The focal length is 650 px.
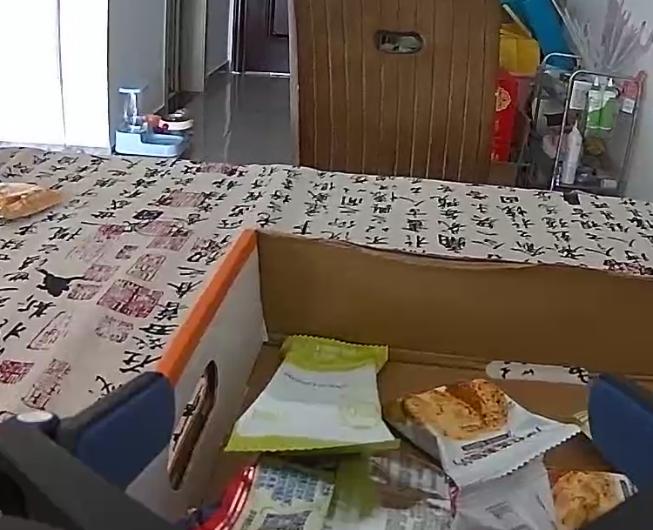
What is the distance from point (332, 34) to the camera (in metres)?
1.077

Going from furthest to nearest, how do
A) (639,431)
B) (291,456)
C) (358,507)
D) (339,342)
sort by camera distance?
1. (339,342)
2. (291,456)
3. (358,507)
4. (639,431)

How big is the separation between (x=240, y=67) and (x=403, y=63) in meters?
3.665

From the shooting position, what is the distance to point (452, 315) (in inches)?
13.49

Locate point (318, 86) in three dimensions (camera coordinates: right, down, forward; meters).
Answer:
(-0.017, -0.306, 1.095)

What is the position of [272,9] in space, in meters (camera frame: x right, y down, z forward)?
(-0.415, -1.860, 4.504)

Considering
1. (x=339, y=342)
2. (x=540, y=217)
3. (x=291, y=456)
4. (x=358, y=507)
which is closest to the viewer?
(x=358, y=507)

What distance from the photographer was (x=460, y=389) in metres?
0.312

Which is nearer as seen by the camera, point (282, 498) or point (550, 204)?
point (282, 498)

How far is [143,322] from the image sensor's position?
1.255 ft

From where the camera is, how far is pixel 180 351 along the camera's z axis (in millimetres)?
239

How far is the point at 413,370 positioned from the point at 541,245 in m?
0.217

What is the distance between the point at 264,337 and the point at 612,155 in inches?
74.60

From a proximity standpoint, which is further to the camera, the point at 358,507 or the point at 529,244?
the point at 529,244

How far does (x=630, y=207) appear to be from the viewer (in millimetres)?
610

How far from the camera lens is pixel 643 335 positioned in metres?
0.332

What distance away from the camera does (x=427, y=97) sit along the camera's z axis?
1.140 m

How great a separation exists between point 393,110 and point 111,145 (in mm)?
1983

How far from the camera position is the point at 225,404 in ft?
0.975

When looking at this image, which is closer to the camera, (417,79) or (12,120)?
(417,79)

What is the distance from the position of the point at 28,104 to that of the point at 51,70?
205mm

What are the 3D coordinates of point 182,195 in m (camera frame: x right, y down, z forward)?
(-0.128, -0.060, 0.564)

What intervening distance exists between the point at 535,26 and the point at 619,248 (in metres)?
2.247
